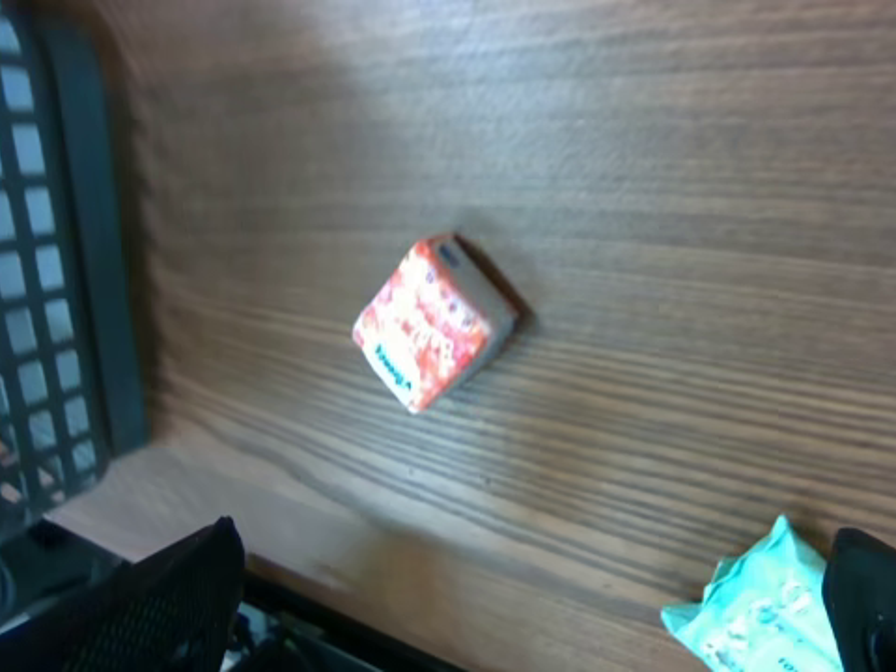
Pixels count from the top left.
Right now, the shiny teal package is 188 mm from the gripper tips.
Right now, the red packet is 194 mm from the gripper tips.
